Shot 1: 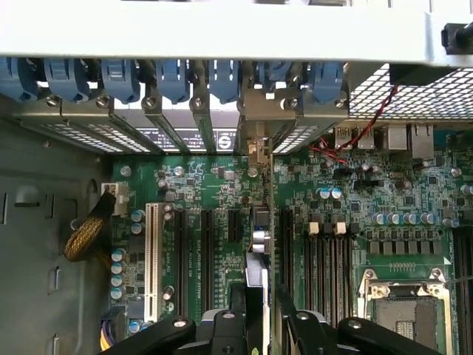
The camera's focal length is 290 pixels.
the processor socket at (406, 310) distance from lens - 0.23 m
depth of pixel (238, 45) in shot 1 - 0.08 m
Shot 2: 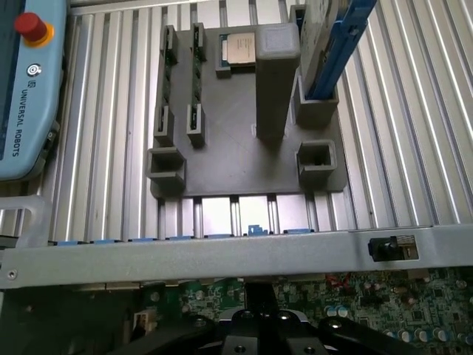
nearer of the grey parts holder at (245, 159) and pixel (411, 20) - The grey parts holder at (245, 159)
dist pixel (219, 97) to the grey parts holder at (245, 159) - 0.08 m
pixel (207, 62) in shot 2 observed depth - 0.35 m
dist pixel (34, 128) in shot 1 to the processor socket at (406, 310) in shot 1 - 0.28 m
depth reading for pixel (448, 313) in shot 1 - 0.23 m
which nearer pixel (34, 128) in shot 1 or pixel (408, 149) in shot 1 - Pixel (34, 128) in shot 1
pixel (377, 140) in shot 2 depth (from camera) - 0.32 m
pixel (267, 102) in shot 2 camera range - 0.25 m
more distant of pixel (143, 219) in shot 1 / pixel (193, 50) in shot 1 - Pixel (143, 219) in shot 1
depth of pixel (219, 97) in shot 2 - 0.34 m
